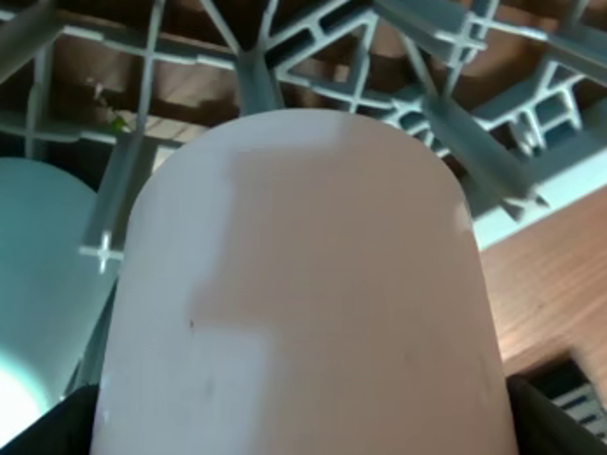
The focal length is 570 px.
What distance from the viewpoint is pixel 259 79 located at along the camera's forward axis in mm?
187

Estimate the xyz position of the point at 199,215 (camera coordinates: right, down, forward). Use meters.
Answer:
(-0.016, -0.002, 0.085)

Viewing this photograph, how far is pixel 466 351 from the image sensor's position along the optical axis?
80 millimetres

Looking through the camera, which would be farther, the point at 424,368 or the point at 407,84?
the point at 407,84

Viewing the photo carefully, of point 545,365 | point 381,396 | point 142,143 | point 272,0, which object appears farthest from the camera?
point 545,365

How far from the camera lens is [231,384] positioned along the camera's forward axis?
0.07 m

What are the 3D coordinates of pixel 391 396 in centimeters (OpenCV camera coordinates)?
(1.1, 2.1, 7.0)

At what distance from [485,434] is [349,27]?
161 mm

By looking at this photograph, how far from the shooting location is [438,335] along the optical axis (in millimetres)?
78

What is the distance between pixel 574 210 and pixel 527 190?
0.465 ft

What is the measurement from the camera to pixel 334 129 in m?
0.09

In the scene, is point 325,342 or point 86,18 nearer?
point 325,342

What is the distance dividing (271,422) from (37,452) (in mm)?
37

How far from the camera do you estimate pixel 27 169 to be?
19.7 centimetres

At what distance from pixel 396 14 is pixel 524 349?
0.23 meters

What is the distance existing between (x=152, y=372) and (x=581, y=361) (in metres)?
0.33

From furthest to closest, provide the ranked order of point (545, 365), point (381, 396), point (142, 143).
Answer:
1. point (545, 365)
2. point (142, 143)
3. point (381, 396)

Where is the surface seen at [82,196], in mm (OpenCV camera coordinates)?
(-81, -11, 204)

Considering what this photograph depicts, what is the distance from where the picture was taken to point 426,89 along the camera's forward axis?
0.22m

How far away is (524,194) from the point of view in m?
0.16

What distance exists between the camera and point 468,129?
0.20 m

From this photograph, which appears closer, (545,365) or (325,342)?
(325,342)
